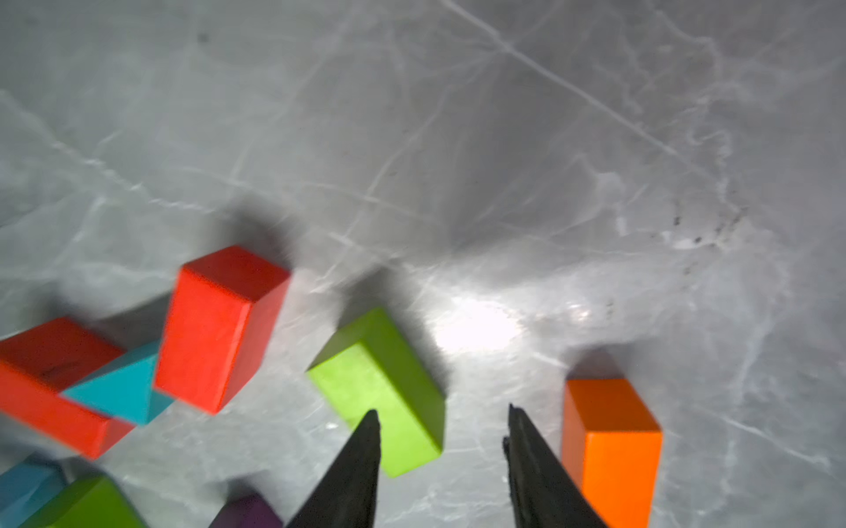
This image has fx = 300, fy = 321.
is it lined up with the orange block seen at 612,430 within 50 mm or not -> no
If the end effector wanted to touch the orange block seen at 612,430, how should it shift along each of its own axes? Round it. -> Using the gripper's own axes, the move from the fingertips to the orange block seen at 612,430 is 7 cm right, 2 cm down and 2 cm forward.
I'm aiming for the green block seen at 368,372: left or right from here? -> The green block seen at 368,372 is positioned to the gripper's left.
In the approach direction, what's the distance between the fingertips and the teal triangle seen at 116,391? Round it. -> Along the gripper's pointing direction, the teal triangle seen at 116,391 lies ahead of the fingertips by 3 cm.
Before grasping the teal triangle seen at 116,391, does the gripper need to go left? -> yes
